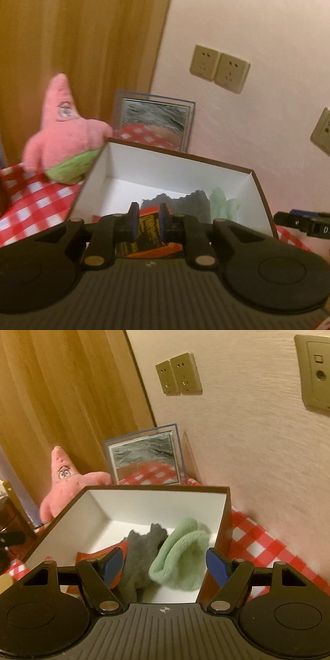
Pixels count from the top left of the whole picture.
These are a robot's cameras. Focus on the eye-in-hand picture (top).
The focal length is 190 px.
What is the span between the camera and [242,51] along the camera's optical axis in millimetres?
389

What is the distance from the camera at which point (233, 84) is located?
1.437ft

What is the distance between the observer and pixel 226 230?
0.084 m

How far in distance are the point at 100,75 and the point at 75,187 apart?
1.006 feet

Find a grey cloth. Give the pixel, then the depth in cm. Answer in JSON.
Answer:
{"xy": [175, 202], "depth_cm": 39.6}

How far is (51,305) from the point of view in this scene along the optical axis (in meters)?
0.034

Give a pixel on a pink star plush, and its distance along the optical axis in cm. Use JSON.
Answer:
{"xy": [63, 134], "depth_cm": 34.2}

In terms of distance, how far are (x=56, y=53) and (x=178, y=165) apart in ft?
1.274

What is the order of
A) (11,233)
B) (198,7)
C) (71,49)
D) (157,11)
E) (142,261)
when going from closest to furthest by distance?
1. (142,261)
2. (11,233)
3. (71,49)
4. (198,7)
5. (157,11)

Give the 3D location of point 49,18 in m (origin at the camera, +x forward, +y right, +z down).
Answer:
(0.258, -0.241, -0.318)

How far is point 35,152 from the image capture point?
0.319 metres

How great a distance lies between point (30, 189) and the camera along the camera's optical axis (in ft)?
1.166

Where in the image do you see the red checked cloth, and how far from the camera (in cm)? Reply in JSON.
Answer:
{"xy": [28, 197], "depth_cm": 33.7}

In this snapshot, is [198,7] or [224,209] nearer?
[224,209]

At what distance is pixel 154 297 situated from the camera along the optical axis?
0.144 feet

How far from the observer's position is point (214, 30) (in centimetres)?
40.9

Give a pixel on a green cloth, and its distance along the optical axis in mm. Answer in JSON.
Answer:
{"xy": [221, 205], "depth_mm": 368}

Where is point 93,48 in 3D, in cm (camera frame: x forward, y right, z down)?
(39.2, -17.6, -29.7)

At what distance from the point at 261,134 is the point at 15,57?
609 mm

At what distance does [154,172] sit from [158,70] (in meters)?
0.372
